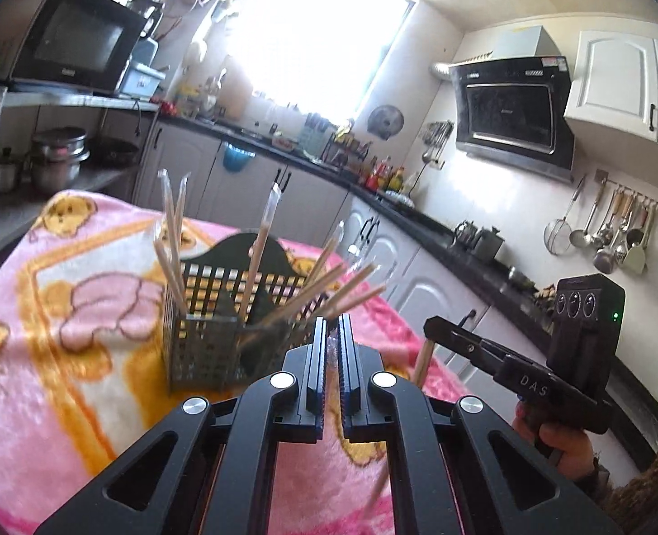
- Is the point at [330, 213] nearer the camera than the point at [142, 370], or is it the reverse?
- The point at [142, 370].
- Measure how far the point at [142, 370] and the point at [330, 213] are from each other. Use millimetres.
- 1567 millimetres.
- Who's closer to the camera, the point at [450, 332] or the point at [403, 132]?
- The point at [450, 332].
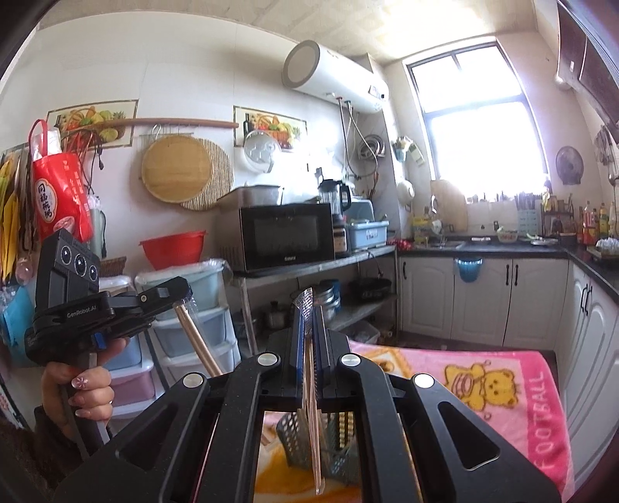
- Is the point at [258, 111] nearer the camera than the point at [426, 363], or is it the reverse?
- The point at [426, 363].
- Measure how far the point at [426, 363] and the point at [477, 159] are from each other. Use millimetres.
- 1920 millimetres.
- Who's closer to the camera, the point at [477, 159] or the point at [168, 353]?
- The point at [168, 353].
